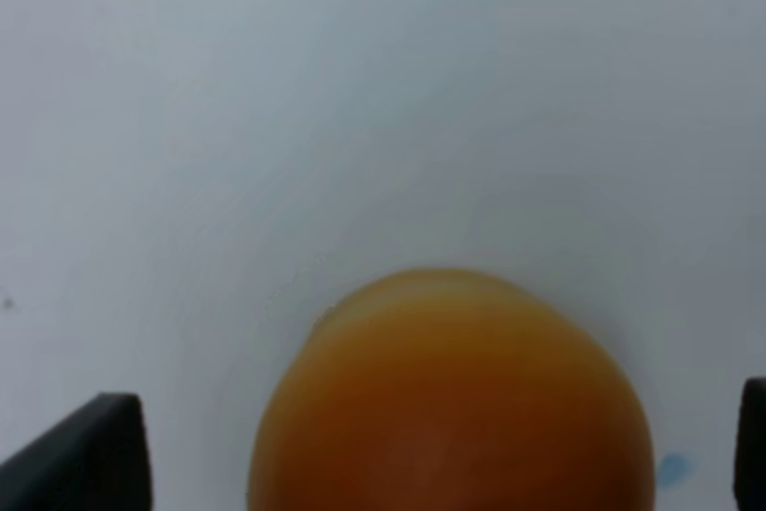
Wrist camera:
- Need depth of the fruit @ [447, 410] from the camera. No need to be exact.
- 0.12m
